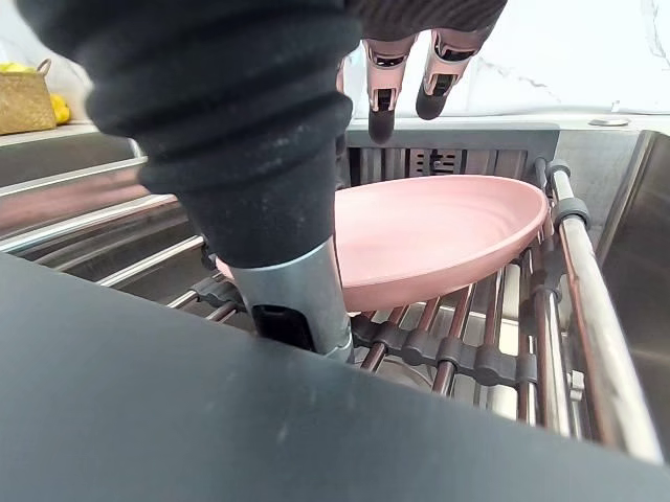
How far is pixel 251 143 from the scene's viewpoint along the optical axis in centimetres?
4.9

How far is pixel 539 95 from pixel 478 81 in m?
0.080

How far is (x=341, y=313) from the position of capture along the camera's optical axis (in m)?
0.082

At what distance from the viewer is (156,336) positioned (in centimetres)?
6.3

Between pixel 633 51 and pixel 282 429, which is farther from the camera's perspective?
pixel 633 51

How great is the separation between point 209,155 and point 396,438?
50 mm

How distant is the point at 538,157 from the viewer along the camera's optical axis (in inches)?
11.97

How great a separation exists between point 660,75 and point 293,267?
524mm

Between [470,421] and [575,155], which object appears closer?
[470,421]

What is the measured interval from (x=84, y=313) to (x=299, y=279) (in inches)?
1.75

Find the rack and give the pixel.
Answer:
[493, 319]

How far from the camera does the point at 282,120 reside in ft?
0.162

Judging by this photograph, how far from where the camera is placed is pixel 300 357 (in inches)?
2.28

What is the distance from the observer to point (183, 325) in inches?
2.55

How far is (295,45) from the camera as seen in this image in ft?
0.151

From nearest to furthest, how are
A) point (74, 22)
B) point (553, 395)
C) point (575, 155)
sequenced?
point (74, 22)
point (553, 395)
point (575, 155)

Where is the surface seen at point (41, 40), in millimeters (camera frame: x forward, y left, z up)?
(45, 42, 33)

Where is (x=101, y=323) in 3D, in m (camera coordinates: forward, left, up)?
(0.064, 0.046, -0.012)
